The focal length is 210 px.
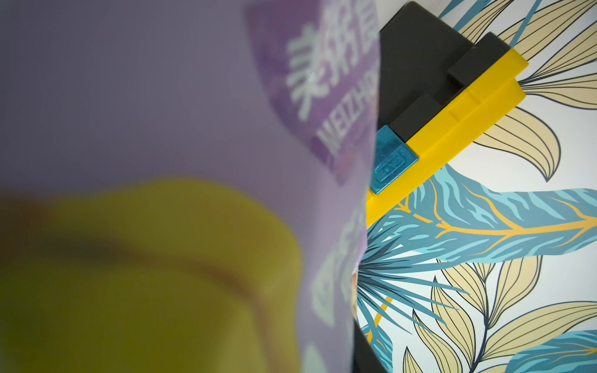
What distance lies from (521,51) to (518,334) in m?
0.545

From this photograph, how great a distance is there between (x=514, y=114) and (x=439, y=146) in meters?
0.271

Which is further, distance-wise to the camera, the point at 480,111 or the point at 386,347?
the point at 386,347

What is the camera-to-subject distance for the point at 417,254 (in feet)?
1.774

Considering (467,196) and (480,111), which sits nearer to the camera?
(480,111)

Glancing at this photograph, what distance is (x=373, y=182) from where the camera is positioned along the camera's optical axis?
0.275 metres

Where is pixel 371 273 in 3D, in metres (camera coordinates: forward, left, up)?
(0.626, -0.233, -0.250)

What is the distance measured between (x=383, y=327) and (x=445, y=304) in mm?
201

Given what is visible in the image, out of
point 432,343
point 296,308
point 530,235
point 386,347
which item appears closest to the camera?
point 296,308

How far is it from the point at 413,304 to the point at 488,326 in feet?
0.504

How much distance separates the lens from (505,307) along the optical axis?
46.4cm

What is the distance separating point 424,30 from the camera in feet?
0.884

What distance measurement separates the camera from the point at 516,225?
421 mm

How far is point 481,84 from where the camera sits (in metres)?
0.239

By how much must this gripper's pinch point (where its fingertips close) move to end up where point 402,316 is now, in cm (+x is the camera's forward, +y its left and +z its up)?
(50.6, -31.4, -30.6)

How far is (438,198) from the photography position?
486 mm

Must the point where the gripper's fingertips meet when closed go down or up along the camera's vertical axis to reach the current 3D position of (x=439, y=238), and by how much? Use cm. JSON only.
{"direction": "down", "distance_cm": 7.2}

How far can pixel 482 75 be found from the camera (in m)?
0.238

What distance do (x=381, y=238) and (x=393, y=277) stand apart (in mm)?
112

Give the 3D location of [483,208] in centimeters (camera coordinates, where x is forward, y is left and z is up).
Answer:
(44.4, -40.3, -4.9)

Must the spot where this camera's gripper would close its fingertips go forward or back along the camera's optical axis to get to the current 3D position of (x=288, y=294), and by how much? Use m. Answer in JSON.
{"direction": "back", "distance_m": 0.044}

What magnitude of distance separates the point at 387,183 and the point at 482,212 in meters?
0.339

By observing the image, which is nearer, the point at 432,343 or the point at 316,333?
the point at 316,333

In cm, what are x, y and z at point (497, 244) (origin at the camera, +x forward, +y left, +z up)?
(44.4, -43.5, -12.0)

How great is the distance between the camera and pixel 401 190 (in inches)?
10.84

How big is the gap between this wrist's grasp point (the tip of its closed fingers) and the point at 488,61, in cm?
31.7

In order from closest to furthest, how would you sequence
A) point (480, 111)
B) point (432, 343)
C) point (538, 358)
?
point (480, 111), point (538, 358), point (432, 343)
